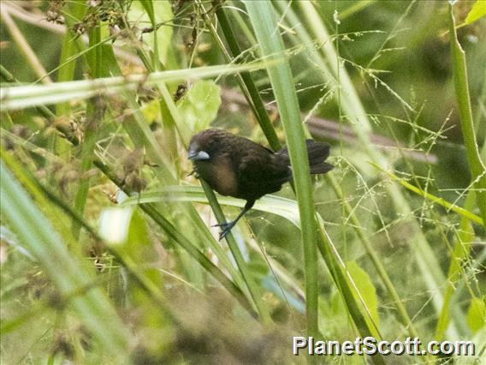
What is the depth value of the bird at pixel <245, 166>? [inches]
The camera is 36.7 inches from the bird at pixel <245, 166>.
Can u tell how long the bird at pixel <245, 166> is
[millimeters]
That's around 100 millimeters.
